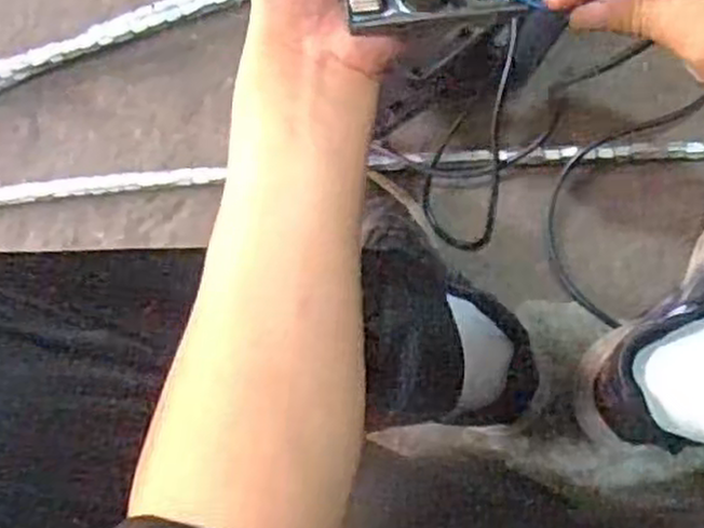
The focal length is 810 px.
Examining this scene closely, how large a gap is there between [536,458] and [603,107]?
29.1 centimetres

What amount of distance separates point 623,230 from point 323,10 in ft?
1.302

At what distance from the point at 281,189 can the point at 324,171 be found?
0.066 ft

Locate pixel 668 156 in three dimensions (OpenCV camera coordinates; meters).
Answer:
(0.258, -0.087, 0.629)

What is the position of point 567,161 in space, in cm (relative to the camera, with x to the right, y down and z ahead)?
(17.7, -8.4, 64.7)

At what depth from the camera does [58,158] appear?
2.422 feet

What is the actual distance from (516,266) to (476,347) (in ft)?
0.398

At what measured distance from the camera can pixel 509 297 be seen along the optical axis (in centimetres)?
66.2

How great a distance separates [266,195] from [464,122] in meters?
0.329

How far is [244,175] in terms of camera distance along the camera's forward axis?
1.184 ft

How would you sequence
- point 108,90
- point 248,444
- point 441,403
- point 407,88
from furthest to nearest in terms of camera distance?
point 108,90
point 407,88
point 441,403
point 248,444

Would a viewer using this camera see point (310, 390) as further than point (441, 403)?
No

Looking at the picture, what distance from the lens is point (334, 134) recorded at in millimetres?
354

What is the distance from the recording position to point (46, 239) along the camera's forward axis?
0.734 m

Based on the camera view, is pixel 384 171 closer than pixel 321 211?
No

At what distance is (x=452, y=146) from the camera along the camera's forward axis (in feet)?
2.141

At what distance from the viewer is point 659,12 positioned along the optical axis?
298 millimetres

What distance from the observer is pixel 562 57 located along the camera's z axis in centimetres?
63.8

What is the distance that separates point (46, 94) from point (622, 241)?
50.6 centimetres

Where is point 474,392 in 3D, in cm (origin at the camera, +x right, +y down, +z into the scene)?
(8.5, 8.8, 56.4)

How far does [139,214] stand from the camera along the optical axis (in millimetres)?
727

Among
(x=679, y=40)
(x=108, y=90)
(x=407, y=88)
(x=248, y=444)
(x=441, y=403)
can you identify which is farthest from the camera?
(x=108, y=90)

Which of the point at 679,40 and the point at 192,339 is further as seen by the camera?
the point at 192,339
